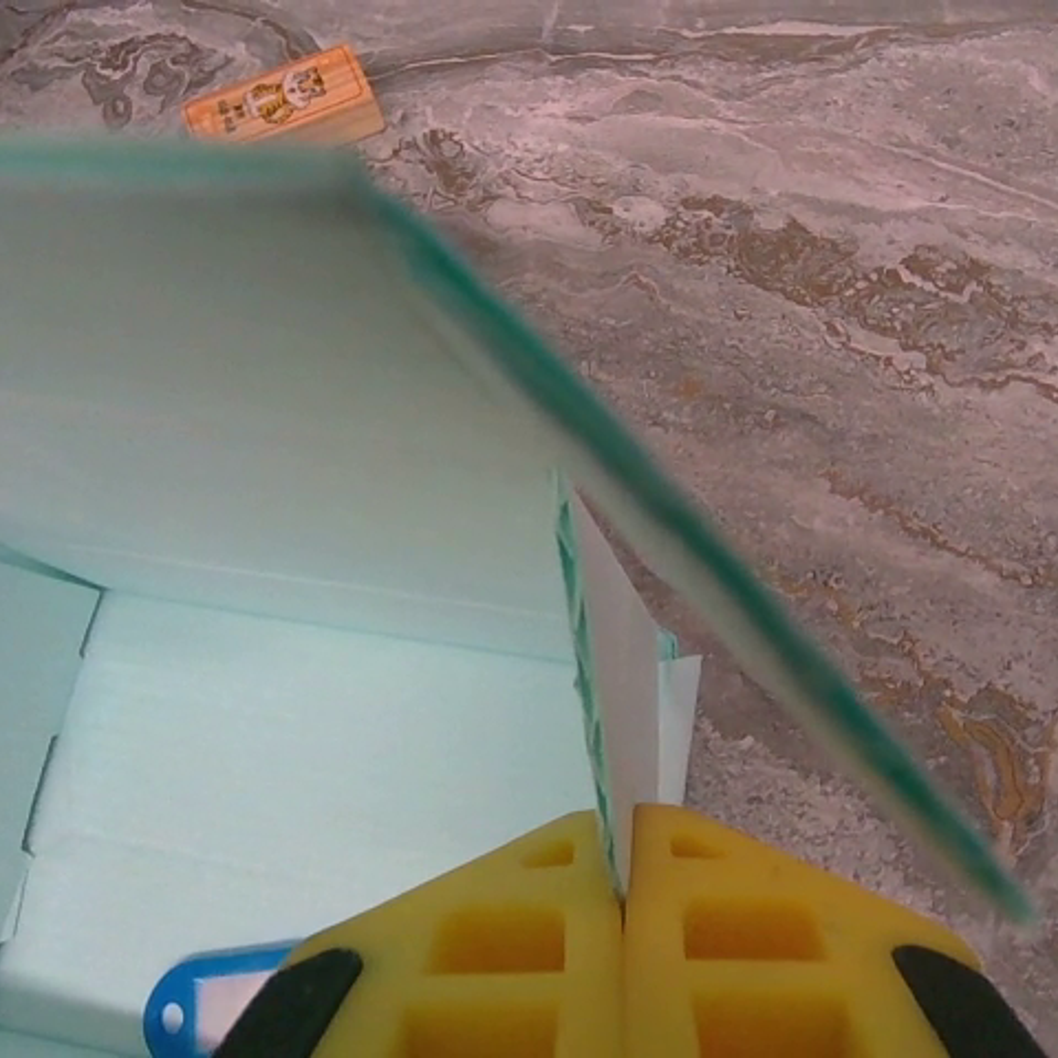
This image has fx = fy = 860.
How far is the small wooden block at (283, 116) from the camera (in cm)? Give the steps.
True span ≈ 4.9 cm
Endpoints: (223, 140), (367, 85)
Span in pixels = √((367 - 223)² + (140 - 85)²) = 154 px
Depth = focal length × true span / span in pixels = 860 × 4.9 / 154 = 27.4 cm
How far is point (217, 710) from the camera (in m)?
0.196
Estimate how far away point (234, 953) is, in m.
0.181
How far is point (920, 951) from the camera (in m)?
0.063
